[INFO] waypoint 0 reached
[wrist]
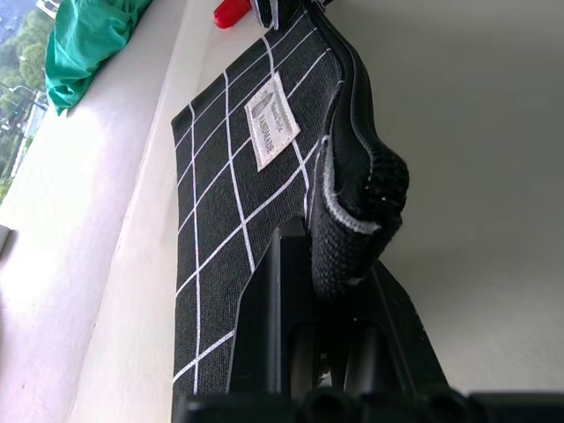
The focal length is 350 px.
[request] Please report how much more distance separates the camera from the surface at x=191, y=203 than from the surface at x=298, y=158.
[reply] 4.6 cm, approximately.
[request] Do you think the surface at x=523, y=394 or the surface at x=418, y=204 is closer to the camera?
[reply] Closer: the surface at x=523, y=394
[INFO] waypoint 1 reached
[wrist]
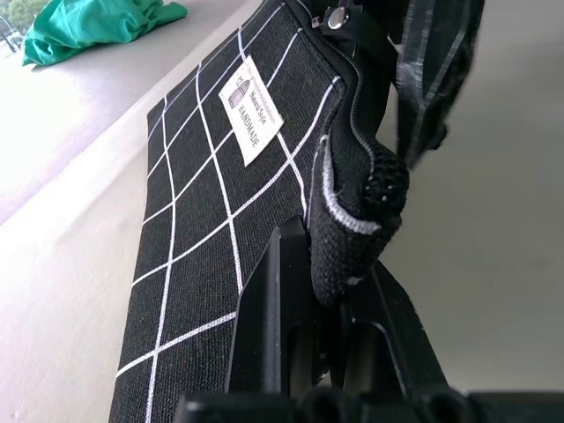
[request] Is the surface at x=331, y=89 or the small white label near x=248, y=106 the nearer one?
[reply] The closer one is the surface at x=331, y=89.
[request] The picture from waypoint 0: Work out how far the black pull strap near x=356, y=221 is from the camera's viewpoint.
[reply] The depth is 5.7 cm.
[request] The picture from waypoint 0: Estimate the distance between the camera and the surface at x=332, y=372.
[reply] About 6.9 cm from the camera.
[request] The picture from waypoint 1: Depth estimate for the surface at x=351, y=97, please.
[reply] Depth: 8.1 cm.
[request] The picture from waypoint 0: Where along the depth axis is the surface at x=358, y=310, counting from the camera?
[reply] Its depth is about 6.1 cm.
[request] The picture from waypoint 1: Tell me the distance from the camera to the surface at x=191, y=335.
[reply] 11.6 cm, roughly.
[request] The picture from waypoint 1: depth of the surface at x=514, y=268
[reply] Somewhere near 11.3 cm.
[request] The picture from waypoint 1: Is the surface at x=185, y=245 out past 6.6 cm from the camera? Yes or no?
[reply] Yes.
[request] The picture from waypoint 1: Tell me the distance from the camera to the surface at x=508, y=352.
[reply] Somewhere near 9.5 cm.
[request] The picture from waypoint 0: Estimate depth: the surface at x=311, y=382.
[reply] I'd estimate 6.1 cm.
